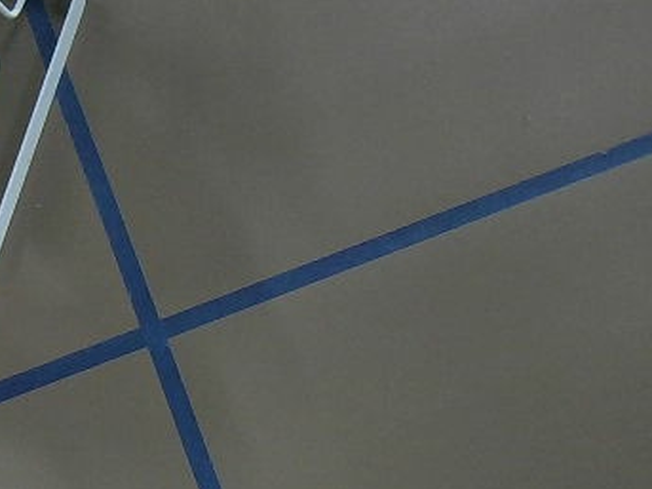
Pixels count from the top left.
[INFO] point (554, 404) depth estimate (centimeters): 41.3
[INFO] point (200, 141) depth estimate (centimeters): 43.8
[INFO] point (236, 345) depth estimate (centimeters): 41.6
